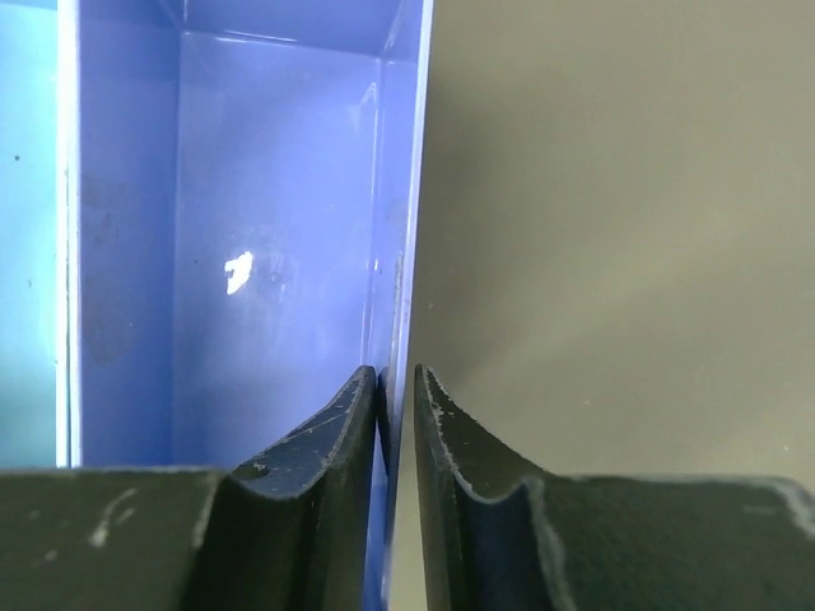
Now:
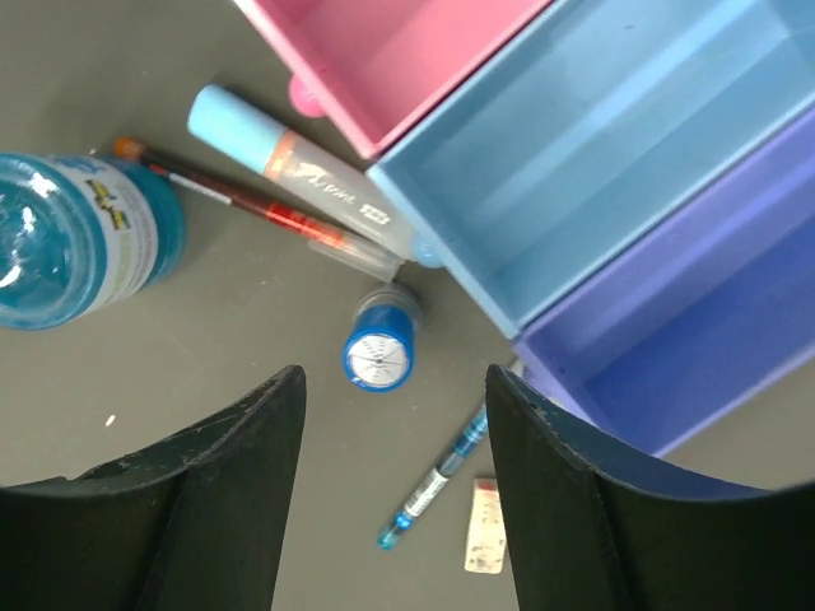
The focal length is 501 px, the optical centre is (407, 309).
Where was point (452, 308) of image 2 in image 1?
out of view
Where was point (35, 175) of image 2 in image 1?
out of view
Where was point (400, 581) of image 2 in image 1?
out of view
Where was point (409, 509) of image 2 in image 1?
out of view
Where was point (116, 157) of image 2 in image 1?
out of view
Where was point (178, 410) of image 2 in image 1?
out of view
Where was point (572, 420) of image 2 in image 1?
on the gripper
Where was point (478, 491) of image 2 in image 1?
out of view
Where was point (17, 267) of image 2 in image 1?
out of view
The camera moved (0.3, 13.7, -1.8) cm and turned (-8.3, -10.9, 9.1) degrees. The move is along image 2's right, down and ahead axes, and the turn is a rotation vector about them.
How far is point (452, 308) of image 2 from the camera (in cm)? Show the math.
Match in image 1: out of view, so can't triangulate
Depth ≈ 24.9 cm
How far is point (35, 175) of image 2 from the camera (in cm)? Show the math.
Match in image 1: out of view, so can't triangulate
Depth ≈ 17.1 cm
